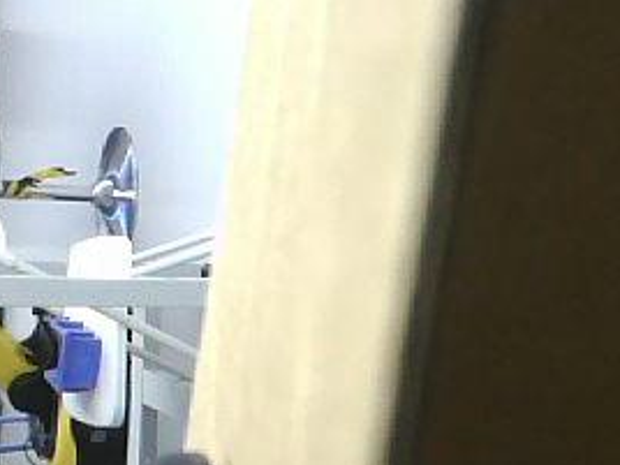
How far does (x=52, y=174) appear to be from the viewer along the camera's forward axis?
4.524 meters

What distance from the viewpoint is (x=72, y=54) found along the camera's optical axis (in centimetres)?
475.2

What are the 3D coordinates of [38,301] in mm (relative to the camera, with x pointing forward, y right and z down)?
(1867, -450, 115)

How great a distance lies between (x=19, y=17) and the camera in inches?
220.80

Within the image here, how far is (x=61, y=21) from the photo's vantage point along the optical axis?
4.909 metres

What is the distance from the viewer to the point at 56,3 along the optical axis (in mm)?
4976

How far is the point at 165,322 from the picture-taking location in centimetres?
238.4

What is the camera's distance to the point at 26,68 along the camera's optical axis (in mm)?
5477

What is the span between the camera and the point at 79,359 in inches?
99.98

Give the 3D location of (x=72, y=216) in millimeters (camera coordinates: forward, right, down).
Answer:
(4479, -940, -65)

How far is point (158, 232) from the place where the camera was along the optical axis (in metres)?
3.734
